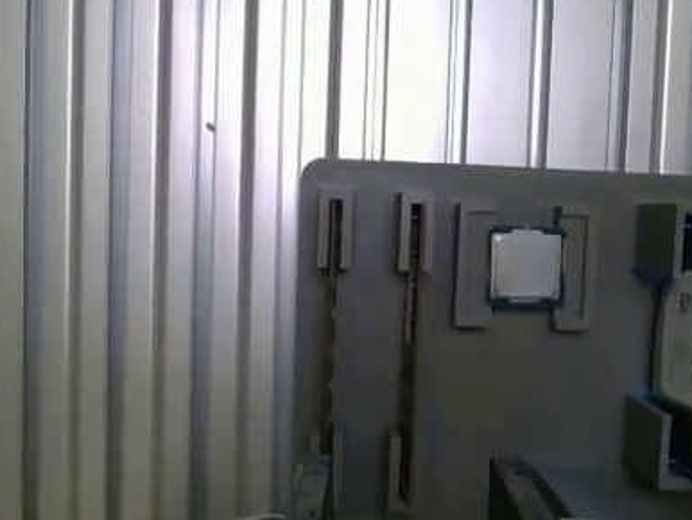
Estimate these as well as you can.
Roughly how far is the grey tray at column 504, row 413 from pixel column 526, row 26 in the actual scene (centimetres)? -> ~18.5 cm
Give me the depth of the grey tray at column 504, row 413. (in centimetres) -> Around 33.6 cm.
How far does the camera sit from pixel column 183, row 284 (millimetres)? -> The depth is 338 mm.
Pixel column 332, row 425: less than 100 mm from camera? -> no
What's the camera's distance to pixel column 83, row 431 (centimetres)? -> I'd estimate 34.0 cm.
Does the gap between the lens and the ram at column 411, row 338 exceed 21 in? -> no
